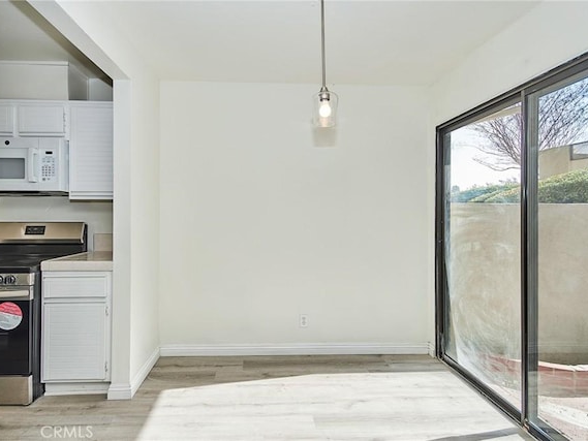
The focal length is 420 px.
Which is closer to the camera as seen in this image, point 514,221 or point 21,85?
point 514,221

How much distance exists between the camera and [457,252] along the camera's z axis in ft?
11.6

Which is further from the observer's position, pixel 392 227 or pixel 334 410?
pixel 392 227

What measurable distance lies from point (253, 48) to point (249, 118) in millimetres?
876

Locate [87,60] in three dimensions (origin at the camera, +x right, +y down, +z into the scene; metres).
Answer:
(-1.65, -1.28, 3.29)

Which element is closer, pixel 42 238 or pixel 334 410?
pixel 334 410

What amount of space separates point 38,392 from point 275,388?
1.69 m

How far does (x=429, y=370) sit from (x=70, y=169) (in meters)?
3.35

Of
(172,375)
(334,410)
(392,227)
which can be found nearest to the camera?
(334,410)

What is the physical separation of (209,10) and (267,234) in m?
1.98

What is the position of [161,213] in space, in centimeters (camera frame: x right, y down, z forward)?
(-122, -7, 380)

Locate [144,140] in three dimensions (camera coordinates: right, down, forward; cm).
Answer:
(-121, -64, 333)

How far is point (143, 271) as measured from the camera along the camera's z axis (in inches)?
130

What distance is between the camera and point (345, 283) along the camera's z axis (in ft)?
12.9

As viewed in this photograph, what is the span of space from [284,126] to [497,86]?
5.91 ft

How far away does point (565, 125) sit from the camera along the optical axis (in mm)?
2292

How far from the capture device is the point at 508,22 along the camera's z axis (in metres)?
2.63

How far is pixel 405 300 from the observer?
398 cm

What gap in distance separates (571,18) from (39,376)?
12.9 ft

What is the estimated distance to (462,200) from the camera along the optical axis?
345cm

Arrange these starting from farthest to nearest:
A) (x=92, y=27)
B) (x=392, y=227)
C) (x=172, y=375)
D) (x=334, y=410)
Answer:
(x=392, y=227) > (x=172, y=375) > (x=334, y=410) > (x=92, y=27)

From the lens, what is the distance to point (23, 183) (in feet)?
10.4

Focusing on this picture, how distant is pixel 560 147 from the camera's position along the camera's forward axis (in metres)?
2.32
